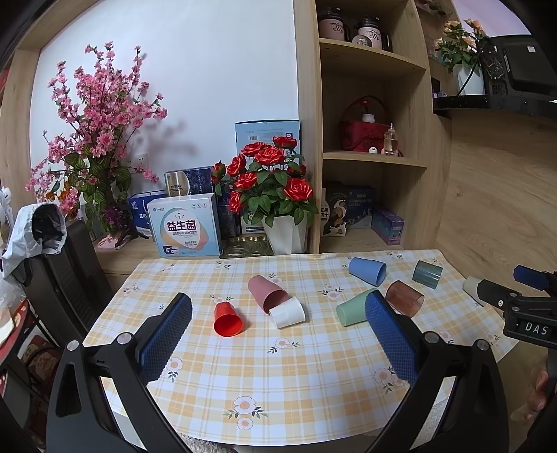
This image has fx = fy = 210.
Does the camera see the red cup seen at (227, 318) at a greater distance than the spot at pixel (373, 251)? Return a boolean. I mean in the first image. false
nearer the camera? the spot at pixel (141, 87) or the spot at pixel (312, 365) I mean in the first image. spot at pixel (312, 365)
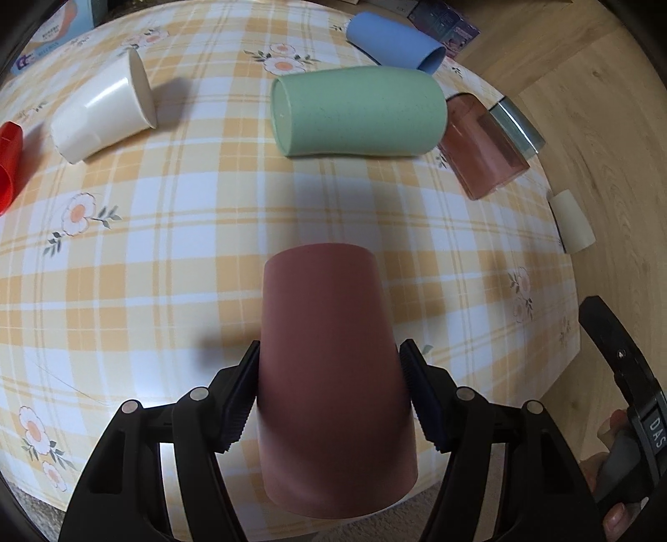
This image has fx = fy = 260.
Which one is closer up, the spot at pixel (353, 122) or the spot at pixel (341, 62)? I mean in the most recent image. spot at pixel (353, 122)
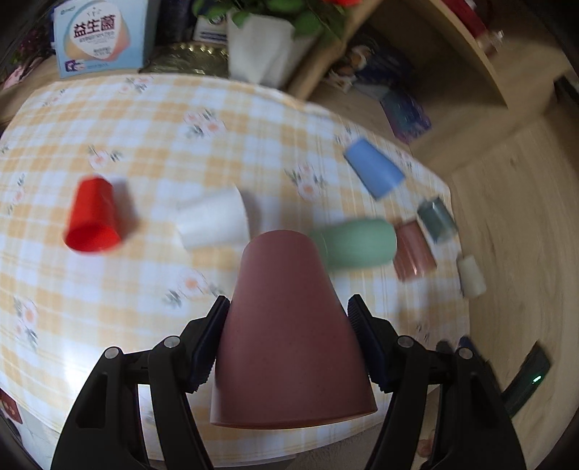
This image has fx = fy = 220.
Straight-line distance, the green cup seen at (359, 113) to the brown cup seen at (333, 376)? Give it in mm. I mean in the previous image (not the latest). 133
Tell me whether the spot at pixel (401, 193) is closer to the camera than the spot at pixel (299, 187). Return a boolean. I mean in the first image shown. false
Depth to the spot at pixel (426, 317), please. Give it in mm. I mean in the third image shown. 355
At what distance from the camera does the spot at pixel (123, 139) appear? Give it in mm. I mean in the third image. 226
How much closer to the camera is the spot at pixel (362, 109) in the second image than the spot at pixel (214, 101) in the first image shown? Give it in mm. 703
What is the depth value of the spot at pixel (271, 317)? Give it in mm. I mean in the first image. 492
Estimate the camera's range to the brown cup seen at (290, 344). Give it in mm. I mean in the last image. 73
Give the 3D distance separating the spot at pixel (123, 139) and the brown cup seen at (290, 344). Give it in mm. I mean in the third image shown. 331
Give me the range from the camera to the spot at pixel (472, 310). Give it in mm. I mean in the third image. 453
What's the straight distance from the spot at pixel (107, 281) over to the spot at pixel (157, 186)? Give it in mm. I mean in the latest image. 128
